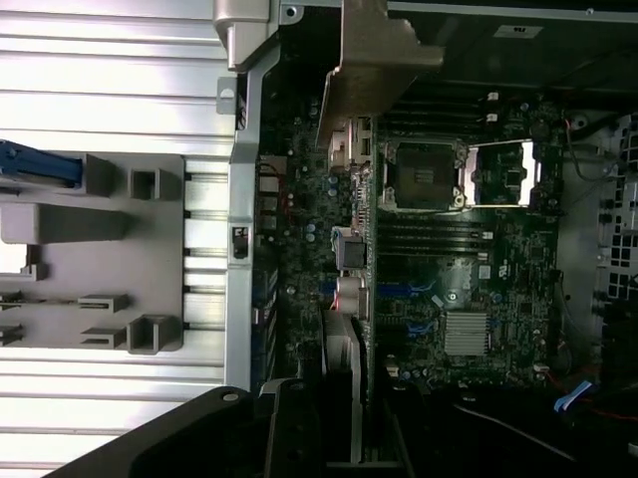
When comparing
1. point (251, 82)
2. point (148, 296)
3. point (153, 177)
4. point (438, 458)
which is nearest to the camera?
point (438, 458)

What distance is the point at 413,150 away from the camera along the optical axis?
39.1 centimetres

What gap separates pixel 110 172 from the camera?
0.402 meters

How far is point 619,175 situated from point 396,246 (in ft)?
0.797

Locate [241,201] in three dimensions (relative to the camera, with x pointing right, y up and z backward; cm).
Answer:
(-4.8, 2.6, -24.5)

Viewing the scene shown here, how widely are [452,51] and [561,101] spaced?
161 mm

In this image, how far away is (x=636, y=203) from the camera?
31.9 cm

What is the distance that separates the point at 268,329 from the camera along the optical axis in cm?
31.9

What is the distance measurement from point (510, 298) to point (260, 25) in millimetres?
343

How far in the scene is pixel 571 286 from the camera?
419 millimetres

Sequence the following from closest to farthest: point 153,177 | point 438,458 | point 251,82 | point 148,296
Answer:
point 438,458 → point 251,82 → point 153,177 → point 148,296

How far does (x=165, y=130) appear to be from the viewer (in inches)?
16.04

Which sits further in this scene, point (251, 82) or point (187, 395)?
point (187, 395)

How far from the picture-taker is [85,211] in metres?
0.335

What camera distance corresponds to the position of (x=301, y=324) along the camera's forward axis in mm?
401

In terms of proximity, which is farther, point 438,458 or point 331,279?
point 331,279

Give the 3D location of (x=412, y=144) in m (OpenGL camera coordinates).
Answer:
(0.094, 0.099, -0.393)

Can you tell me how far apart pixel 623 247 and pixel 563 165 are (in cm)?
10.2

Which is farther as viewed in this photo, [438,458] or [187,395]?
[187,395]

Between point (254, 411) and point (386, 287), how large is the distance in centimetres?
31.0

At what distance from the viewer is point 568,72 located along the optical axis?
13.62 inches

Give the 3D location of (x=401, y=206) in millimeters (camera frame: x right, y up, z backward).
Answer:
(84, 37, -395)

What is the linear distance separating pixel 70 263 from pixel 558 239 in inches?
20.39
